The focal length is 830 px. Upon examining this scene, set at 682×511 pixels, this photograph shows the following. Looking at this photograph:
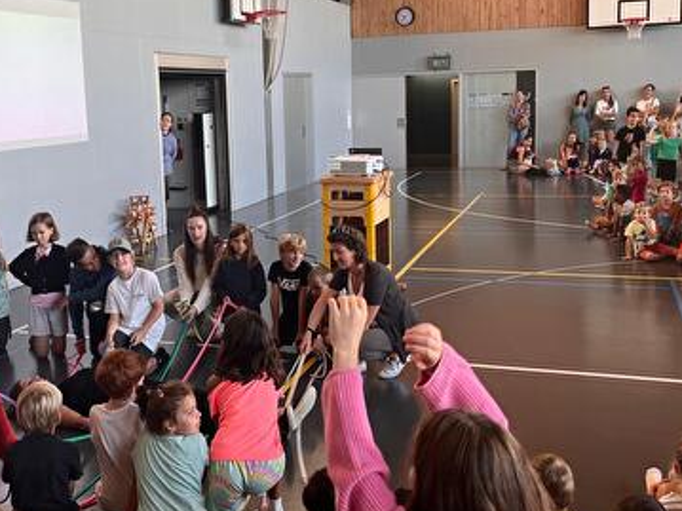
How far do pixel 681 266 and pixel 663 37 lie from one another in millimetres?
10796

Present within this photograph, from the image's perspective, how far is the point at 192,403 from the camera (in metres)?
3.22

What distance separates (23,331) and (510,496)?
6.07m

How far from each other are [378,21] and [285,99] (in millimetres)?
4903

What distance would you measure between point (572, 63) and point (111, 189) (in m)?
12.0

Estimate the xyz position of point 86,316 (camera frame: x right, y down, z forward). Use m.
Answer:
(-1.99, 0.47, 6.43)

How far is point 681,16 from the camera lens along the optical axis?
17497 mm

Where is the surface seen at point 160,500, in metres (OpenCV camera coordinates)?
(-0.68, 0.92, 3.17)

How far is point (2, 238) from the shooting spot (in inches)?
321

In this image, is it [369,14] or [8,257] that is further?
[369,14]

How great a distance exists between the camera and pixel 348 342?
1.75 metres

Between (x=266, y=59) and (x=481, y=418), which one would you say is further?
(x=266, y=59)

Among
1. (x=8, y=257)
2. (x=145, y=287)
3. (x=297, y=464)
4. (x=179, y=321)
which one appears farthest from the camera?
(x=8, y=257)

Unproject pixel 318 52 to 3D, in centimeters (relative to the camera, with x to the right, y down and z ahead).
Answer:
(-48, -429, 1736)

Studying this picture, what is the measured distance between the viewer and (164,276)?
8651mm

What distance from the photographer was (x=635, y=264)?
9.03m

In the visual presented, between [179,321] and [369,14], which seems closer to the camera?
[179,321]

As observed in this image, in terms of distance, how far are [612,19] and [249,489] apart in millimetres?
16773

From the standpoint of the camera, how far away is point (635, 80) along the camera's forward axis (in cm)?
1826

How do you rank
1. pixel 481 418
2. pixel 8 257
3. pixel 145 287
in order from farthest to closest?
pixel 8 257 > pixel 145 287 > pixel 481 418

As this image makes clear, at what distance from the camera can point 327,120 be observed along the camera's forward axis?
18.3m

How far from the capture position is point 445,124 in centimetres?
2073

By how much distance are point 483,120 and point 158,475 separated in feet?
56.9
